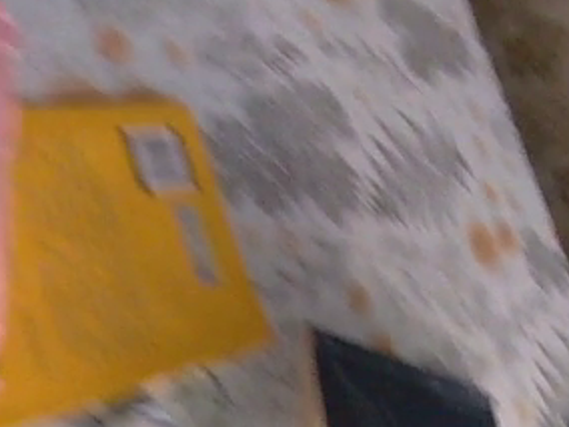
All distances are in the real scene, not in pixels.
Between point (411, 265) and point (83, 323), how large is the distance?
0.29m

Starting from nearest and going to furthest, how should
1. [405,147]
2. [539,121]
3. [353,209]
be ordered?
1. [353,209]
2. [405,147]
3. [539,121]

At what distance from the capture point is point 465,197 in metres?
0.65

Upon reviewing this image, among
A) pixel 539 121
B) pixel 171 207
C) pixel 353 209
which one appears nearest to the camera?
pixel 171 207

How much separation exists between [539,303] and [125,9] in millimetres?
429

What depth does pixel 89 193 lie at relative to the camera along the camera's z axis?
366 millimetres

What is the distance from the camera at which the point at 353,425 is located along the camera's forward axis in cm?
43.8

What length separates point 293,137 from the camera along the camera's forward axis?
515mm

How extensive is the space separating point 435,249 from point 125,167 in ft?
0.93

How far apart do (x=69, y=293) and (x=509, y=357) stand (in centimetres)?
39.2

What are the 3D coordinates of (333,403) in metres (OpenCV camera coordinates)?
(0.026, 0.106, 0.433)

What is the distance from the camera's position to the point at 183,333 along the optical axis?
376 millimetres

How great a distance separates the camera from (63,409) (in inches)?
12.47

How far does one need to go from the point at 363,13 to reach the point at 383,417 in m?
0.32

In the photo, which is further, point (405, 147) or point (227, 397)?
point (405, 147)

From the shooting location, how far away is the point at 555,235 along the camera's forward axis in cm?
75.6

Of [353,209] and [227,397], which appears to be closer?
[227,397]

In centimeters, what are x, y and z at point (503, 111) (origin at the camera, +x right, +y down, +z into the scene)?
(20.1, -9.4, 75.0)

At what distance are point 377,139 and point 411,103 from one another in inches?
2.76

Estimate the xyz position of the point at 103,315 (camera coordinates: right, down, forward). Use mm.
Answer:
(-83, 47, 347)

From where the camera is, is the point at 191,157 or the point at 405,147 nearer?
the point at 191,157

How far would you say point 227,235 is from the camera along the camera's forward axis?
42.1 centimetres

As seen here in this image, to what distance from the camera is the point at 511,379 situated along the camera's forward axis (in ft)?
1.99
